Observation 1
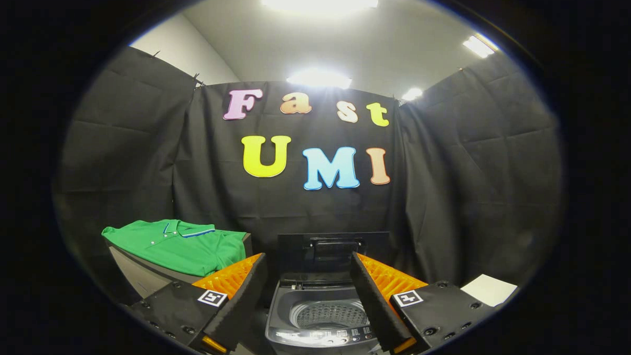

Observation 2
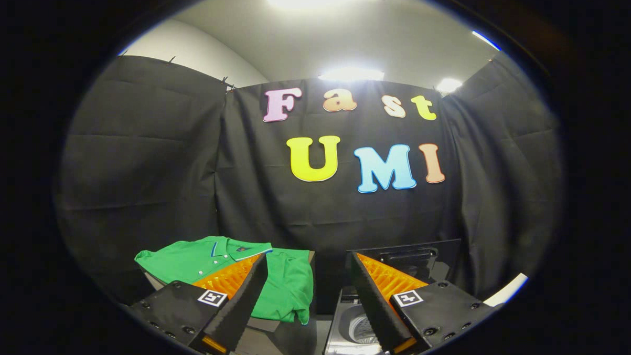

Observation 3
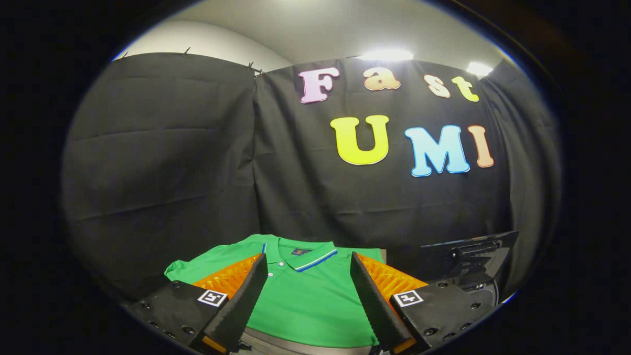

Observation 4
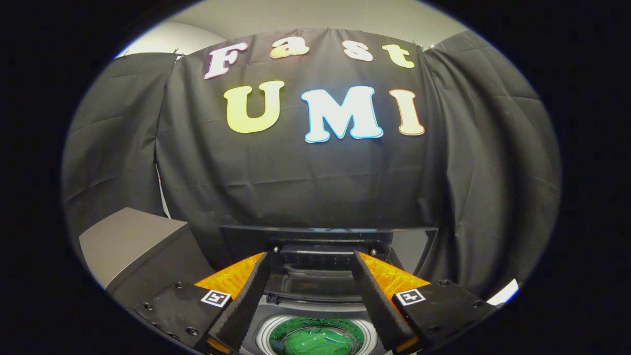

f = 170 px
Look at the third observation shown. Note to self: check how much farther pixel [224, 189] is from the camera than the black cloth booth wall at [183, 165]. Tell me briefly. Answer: 16.4 cm, approximately.
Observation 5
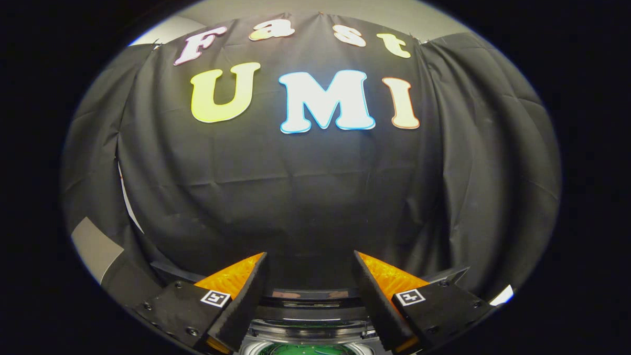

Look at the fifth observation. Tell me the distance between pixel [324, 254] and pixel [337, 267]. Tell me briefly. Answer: About 13.1 cm, straight-line.
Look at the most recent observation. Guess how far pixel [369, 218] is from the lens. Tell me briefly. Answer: About 71.4 cm.
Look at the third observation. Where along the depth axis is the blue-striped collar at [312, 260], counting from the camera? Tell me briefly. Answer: Roughly 29.6 cm.
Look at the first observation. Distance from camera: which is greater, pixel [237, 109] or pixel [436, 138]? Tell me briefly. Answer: Pixel [237, 109] lies farther out.
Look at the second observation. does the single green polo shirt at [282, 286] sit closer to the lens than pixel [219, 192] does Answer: yes
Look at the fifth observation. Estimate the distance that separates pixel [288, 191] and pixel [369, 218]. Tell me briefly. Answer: roughly 37.4 cm
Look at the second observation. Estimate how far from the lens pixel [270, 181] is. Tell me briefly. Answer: About 96.0 cm from the camera.
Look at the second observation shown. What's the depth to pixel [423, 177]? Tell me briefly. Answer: The camera is 92.1 cm from pixel [423, 177].
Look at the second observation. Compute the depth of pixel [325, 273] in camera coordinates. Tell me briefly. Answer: The depth is 86.0 cm.
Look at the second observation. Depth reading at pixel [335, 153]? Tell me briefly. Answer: It's roughly 101.9 cm from the lens.
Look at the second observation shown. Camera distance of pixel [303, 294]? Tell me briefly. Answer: 22.6 cm, roughly.
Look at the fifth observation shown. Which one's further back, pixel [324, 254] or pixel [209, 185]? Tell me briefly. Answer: That's pixel [324, 254].
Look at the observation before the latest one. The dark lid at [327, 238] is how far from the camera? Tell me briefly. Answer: Close to 22.5 cm.
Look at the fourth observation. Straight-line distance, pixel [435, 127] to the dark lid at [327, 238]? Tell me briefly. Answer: My estimate is 87.4 cm.
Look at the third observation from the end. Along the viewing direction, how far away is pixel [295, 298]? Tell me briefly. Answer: Maybe 18.6 cm.
